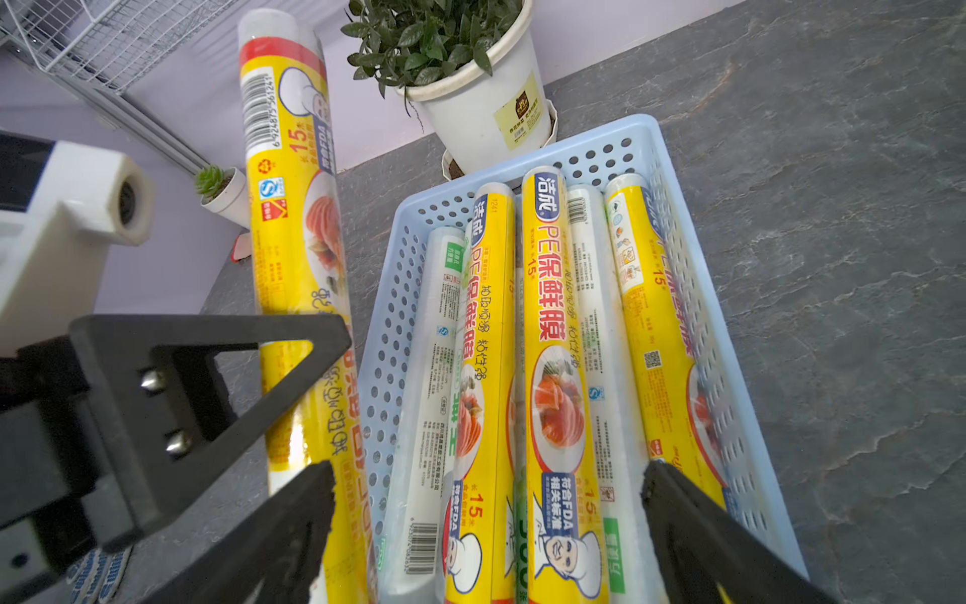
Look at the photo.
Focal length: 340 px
[request] What up/down adjustment of the end effector, in its own frame, centers it on the basket at [619, 147]? A rough figure will do.
[reply] Up 63 mm.
[request] Lateral offset direction of the basket at [619, 147] relative to the TCP: left or right?
[reply] Right.
